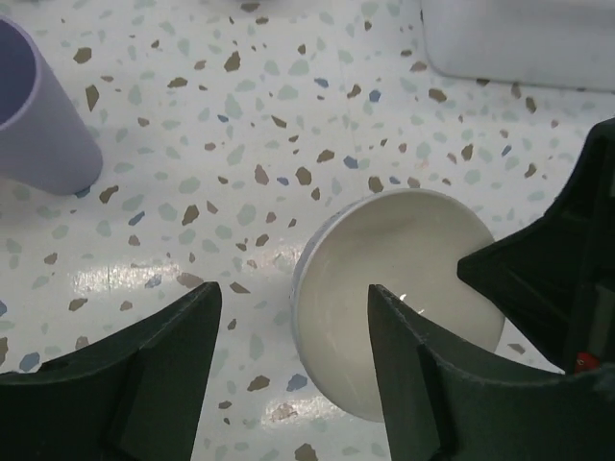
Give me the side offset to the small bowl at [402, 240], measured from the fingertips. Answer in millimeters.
Right 60 mm
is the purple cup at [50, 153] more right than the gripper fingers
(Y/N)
N
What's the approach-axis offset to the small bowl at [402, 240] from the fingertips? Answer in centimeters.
About 6.1 cm
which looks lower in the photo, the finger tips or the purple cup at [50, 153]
The finger tips
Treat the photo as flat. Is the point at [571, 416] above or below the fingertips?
Below
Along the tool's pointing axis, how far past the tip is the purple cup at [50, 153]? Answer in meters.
About 0.128 m
